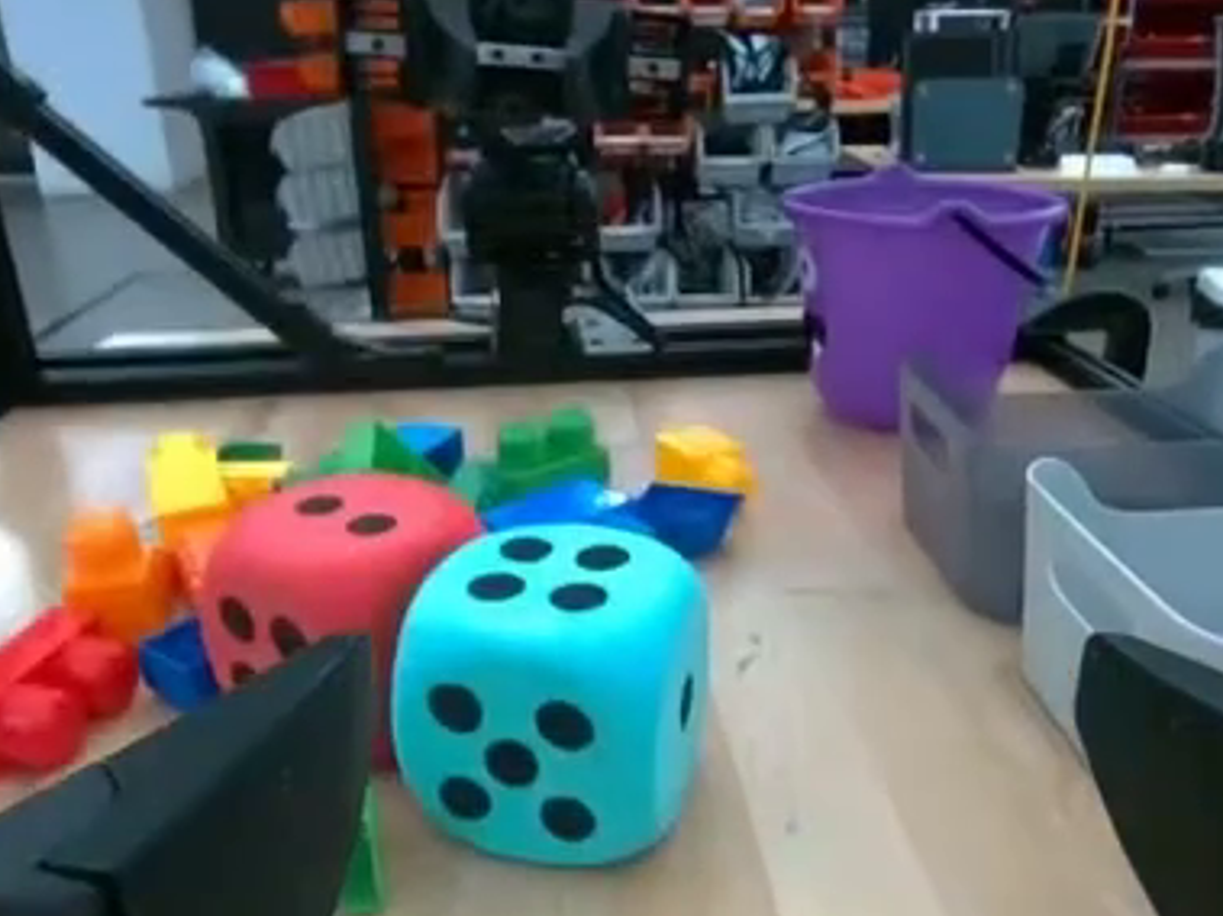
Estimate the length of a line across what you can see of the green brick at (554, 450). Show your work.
Real size ≈ 5.7 cm
Endpoints: (497, 461), (599, 442)
Size in pixels = √((599 − 497)² + (461 − 442)²) = 104 px
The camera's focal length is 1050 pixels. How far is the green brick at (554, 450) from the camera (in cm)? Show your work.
Distance from the camera = focal length × real size / size in pixels = 1050 × 5.7 / 104 = 57.5 cm
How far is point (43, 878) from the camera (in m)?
0.060
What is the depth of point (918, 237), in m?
0.550
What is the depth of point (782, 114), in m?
2.187
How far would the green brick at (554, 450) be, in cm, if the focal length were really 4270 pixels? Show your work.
Distance from the camera = focal length × real size / size in pixels = 4270 × 5.7 / 104 = 234.0 cm
